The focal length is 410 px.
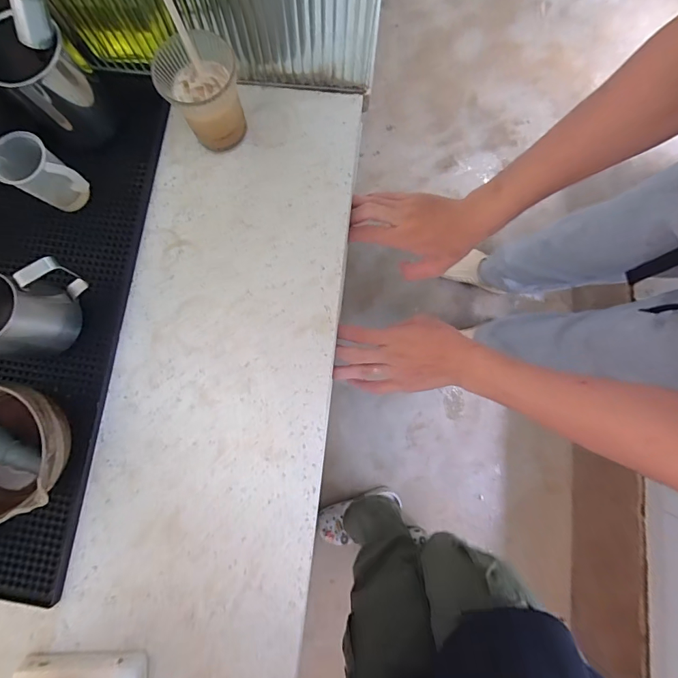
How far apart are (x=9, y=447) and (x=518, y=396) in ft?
1.66

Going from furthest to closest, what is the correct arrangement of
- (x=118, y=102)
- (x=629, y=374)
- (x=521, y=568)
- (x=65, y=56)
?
1. (x=521, y=568)
2. (x=629, y=374)
3. (x=118, y=102)
4. (x=65, y=56)

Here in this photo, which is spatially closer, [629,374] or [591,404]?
[591,404]

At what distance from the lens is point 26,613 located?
0.43 meters

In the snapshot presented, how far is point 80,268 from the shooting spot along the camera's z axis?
0.45 m

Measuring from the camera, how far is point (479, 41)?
1243 mm

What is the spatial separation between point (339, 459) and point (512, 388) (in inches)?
32.05

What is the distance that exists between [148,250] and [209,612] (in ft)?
1.26

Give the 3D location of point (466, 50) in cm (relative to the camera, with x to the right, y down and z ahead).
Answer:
(40.2, -92.0, 124.3)

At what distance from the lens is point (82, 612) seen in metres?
0.43

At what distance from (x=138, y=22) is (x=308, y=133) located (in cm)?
21.6

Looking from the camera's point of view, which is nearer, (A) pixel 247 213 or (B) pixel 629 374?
(A) pixel 247 213

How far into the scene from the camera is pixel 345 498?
3.896 feet

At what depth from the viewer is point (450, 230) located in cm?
48.0

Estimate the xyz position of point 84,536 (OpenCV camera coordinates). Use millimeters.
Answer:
(-265, 200, 437)

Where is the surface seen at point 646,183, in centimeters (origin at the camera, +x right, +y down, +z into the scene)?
(45.2, -23.4, 61.9)

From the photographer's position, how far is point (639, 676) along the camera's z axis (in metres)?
1.17

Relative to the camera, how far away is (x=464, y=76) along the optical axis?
1.25m

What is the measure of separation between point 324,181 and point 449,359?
0.26 m

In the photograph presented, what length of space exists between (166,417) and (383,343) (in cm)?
26.0

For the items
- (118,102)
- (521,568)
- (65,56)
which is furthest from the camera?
(521,568)

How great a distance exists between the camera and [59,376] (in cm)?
44.3

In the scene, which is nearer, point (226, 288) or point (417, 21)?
point (226, 288)
